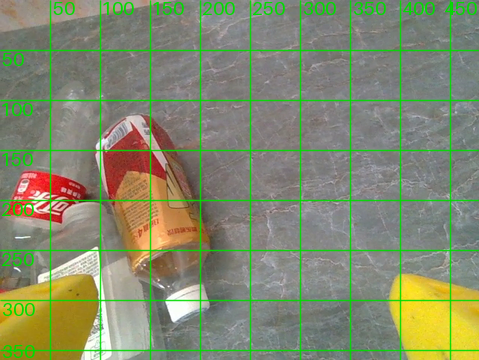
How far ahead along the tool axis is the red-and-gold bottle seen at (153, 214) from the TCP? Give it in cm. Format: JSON {"answer_cm": 12.1}
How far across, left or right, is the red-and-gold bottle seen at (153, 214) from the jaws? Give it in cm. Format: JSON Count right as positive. {"right_cm": -6.8}
